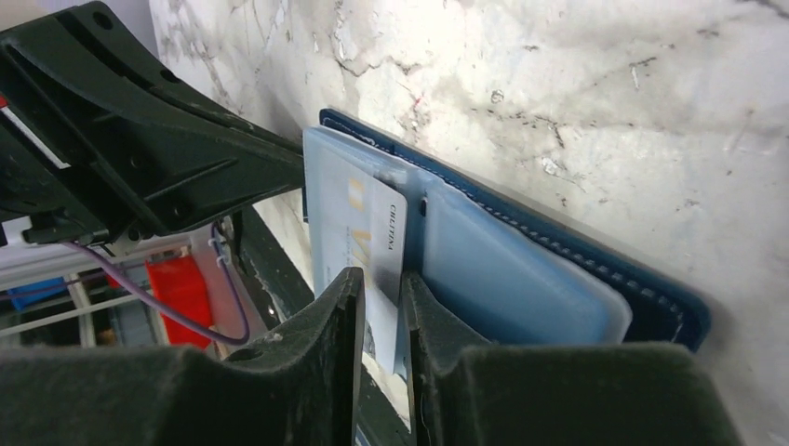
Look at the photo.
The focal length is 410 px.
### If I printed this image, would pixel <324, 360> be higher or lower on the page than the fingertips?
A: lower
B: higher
A

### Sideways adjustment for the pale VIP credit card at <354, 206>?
10 millimeters to the left.

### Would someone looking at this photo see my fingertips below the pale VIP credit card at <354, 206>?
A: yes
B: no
A

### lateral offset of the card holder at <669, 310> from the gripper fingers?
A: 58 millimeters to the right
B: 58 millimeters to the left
A

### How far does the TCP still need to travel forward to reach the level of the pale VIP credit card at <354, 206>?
16 millimeters.

